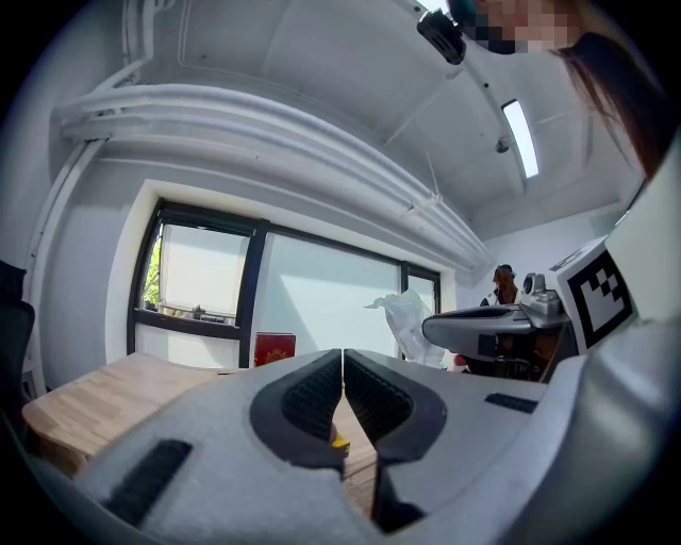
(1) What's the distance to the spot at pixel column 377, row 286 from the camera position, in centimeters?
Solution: about 176.1 cm
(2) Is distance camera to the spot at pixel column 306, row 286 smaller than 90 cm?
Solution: no
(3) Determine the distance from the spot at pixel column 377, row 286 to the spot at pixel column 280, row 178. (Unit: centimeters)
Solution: about 140.8 cm
